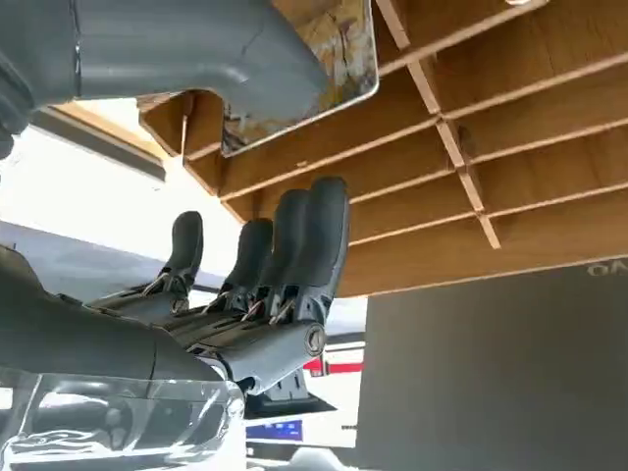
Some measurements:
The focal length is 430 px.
**Question:** Is the spot at pixel column 468, row 89 at a shallower depth than the worn picture card at column 347, row 49?
[A] No
[B] Yes
**Answer:** A

**Question:** Is the spot at pixel column 484, row 78 at a shallower depth than the spot at pixel column 607, row 216?
[A] No
[B] Yes
**Answer:** B

**Question:** Is the spot at pixel column 361, row 159 at a shallower depth than the spot at pixel column 372, row 265?
[A] Yes
[B] No
**Answer:** A

